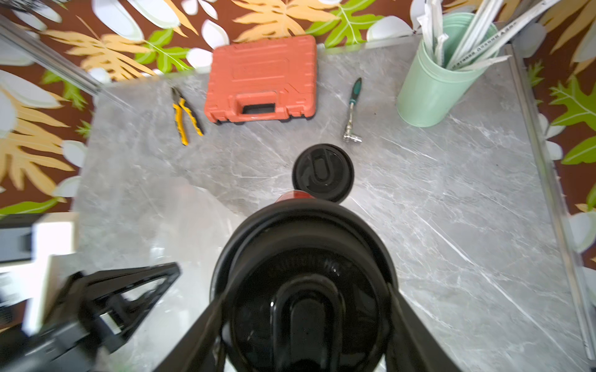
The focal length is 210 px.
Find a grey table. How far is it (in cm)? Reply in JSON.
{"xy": [451, 209], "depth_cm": 41.3}
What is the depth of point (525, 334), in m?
0.35
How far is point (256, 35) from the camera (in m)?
0.53
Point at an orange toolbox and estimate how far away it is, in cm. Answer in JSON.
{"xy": [261, 80], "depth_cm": 49.0}
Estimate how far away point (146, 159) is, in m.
0.57
